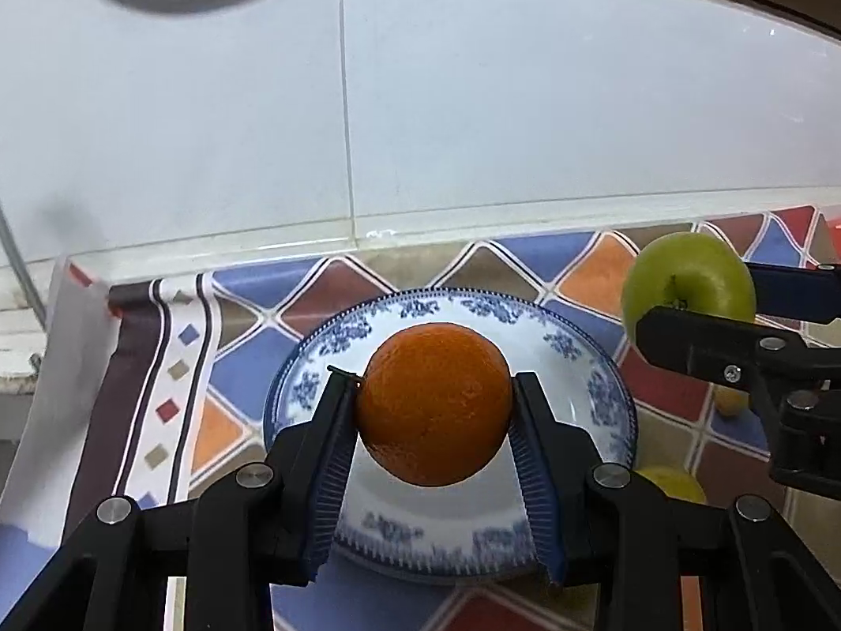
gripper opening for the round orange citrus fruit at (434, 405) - 0.03 m
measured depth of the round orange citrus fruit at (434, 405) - 0.10 m
